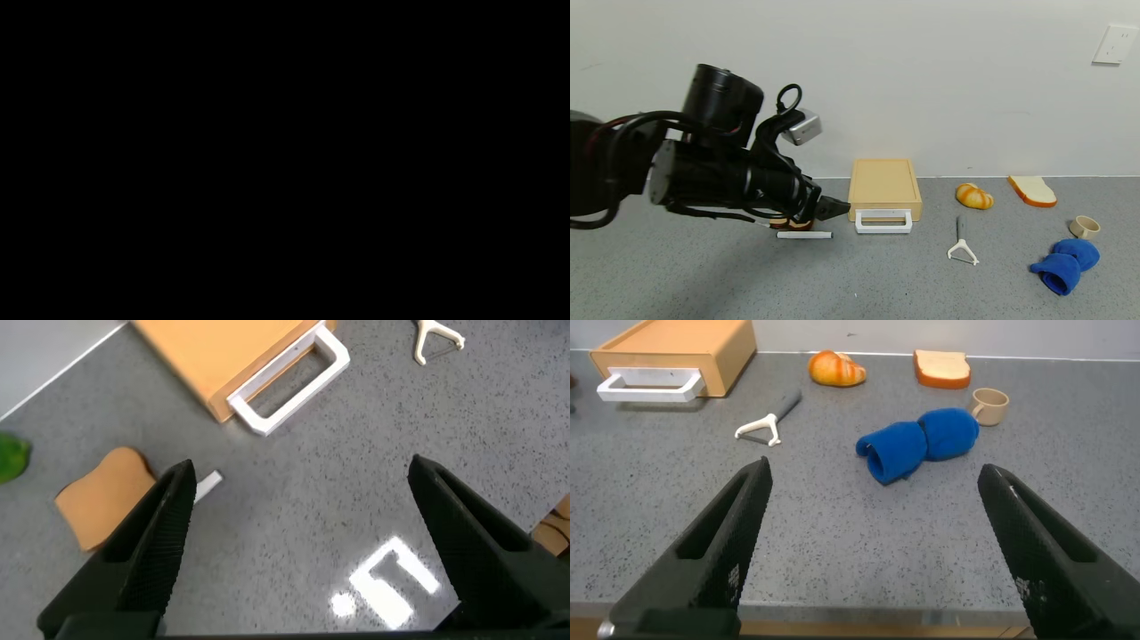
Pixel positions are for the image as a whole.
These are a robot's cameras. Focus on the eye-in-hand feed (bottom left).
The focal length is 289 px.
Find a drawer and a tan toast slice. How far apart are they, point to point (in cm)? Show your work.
Drawer: pixel (222, 355), depth ≈ 30.5 cm
Tan toast slice: pixel (98, 498), depth ≈ 33.6 cm
Difference in the image plane ≈ 21.7 cm
Depth difference = 33.6 - 30.5 = 3.1 cm
Total distance = √(difference in the image plane² + depth difference²) = √(21.7² + 3.1²) = 21.9 cm
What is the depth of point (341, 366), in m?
0.33
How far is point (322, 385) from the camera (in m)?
0.34
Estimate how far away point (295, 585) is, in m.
0.34
